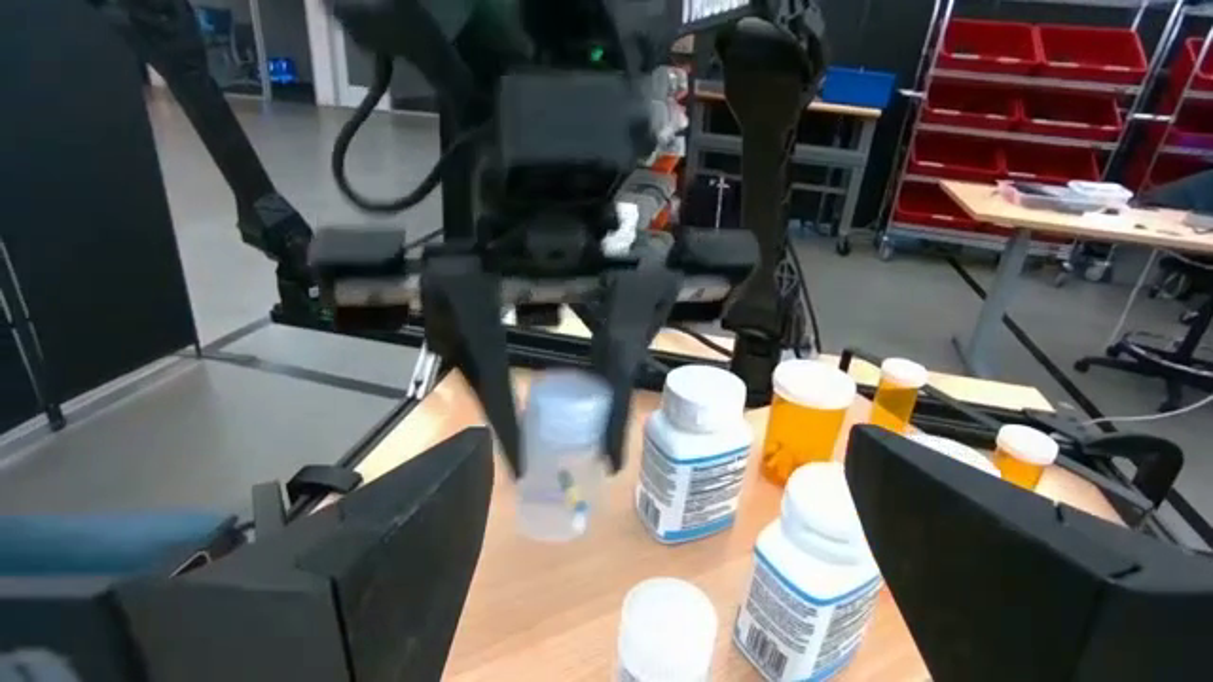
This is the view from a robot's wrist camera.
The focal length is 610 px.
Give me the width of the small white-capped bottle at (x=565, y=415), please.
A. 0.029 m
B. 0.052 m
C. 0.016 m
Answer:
A
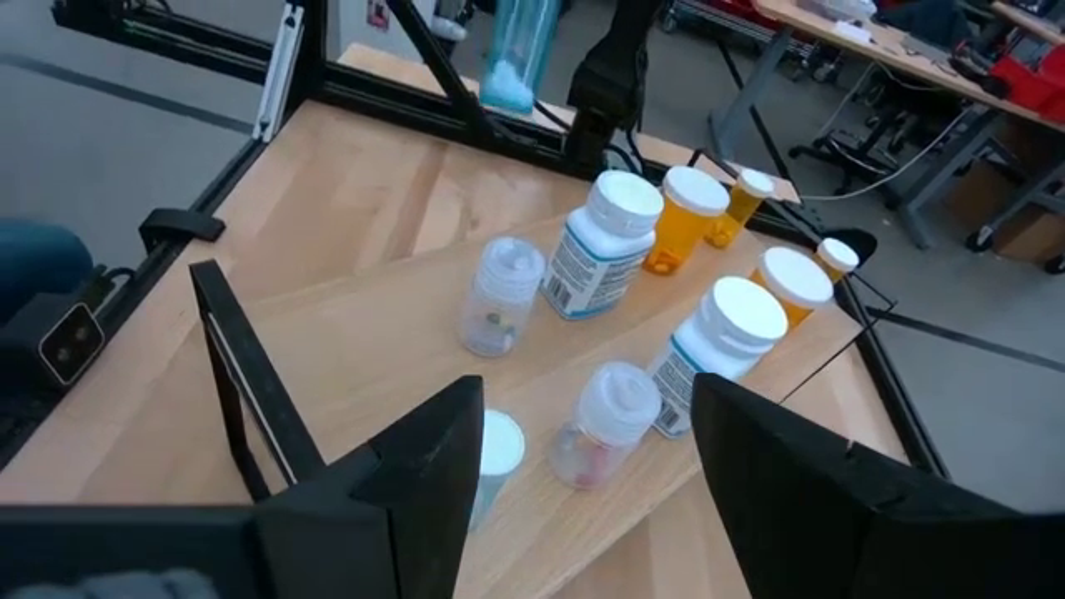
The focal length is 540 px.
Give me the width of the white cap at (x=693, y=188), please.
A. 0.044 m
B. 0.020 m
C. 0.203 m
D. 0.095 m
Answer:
A
